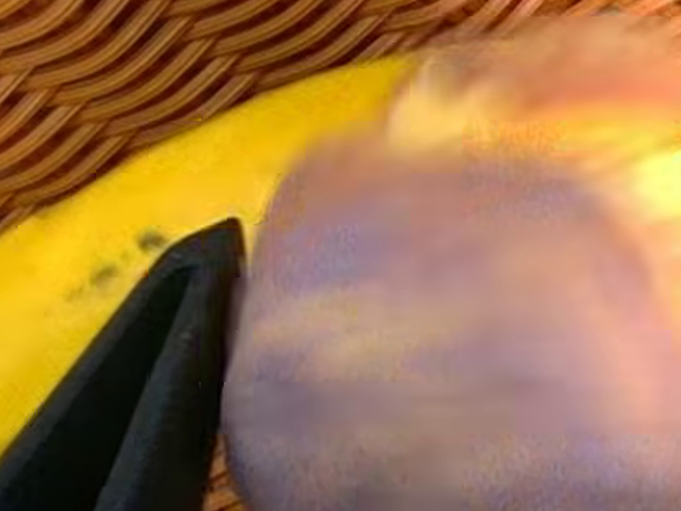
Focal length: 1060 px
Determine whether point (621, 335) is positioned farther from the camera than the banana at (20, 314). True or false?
False
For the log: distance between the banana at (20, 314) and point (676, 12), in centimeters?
approx 11.5cm
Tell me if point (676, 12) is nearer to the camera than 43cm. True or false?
True
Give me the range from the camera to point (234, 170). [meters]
About 0.155m from the camera.
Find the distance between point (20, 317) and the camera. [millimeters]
166mm or so.
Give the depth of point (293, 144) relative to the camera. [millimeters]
The camera is 153mm from point (293, 144).
